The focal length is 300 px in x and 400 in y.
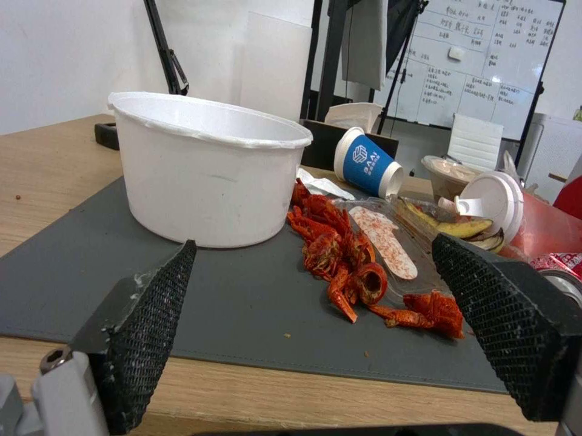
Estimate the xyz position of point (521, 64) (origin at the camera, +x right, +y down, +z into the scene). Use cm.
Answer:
(188.7, -96.8, 237.8)

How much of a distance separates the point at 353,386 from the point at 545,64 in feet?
10.430

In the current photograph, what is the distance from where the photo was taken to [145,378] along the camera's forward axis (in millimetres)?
84

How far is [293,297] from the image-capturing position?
25.3cm

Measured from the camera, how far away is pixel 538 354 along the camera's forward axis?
2.98 inches

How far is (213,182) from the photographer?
259 millimetres

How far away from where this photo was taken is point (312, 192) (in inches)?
19.56

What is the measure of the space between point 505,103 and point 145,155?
307.4 centimetres

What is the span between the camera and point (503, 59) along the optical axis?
2.363 m

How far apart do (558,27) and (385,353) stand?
124.81 inches

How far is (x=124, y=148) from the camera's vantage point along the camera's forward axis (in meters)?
0.277

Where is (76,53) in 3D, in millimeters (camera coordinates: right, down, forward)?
(-512, -304, 697)

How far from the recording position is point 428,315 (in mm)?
238

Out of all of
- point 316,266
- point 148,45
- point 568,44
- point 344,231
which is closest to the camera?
point 316,266

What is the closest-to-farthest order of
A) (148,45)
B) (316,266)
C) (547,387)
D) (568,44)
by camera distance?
(547,387) < (316,266) < (148,45) < (568,44)

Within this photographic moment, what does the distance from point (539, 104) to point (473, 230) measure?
9.806ft

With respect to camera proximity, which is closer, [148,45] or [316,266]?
[316,266]

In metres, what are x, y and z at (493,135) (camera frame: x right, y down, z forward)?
(1.713, -0.548, 2.469)

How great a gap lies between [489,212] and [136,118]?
0.430 meters

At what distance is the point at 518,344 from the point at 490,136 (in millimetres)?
2947

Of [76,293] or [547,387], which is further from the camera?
[76,293]

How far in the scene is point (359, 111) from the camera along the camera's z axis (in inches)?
26.12

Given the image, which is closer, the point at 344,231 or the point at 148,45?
the point at 344,231
